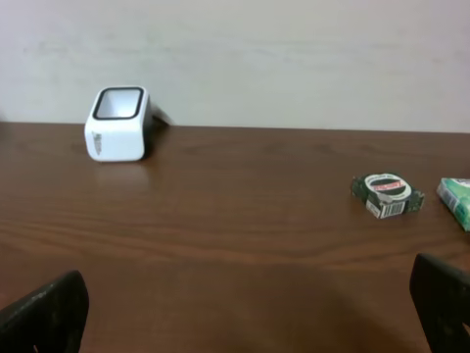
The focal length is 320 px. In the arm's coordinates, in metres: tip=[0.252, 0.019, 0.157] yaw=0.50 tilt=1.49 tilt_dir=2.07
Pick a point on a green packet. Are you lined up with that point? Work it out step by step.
Green packet: pixel (461, 191)
Going straight down, the gripper lands: below the picture
Error right in the picture ~ 0.266 m
Error up in the picture ~ 0.257 m
Picture right, in the arm's axes = (cos(yaw), sin(yaw)) = (cos(0.50), sin(0.50)) = (0.878, 0.479)
Picture up, in the arm's axes = (-sin(yaw), cos(yaw)) = (-0.479, 0.878)
Move = error right * picture right + error up * picture up = 0.266 * (0.878, 0.479) + 0.257 * (-0.479, 0.878) = (0.110, 0.353) m
New position = tip + move = (0.252, 0.019) + (0.110, 0.353) = (0.362, 0.372) m
Distance to move = sqrt(0.110**2 + 0.353**2) = 0.370 m
Lined up (within 0.02 m)? 0.370 >= 0.02, so no
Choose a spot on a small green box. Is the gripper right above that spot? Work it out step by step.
Small green box: pixel (390, 197)
Going straight down, the gripper lands: below the picture
Error right in the picture ~ 0.177 m
Error up in the picture ~ 0.252 m
Picture right, in the arm's axes = (cos(yaw), sin(yaw)) = (cos(0.50), sin(0.50)) = (0.878, 0.479)
Picture up, in the arm's axes = (-sin(yaw), cos(yaw)) = (-0.479, 0.878)
Move = error right * picture right + error up * picture up = 0.177 * (0.878, 0.479) + 0.252 * (-0.479, 0.878) = (0.035, 0.306) m
New position = tip + move = (0.252, 0.019) + (0.035, 0.306) = (0.287, 0.325) m
Distance to move = sqrt(0.035**2 + 0.306**2) = 0.308 m
Lined up (within 0.02 m)? 0.308 >= 0.02, so no
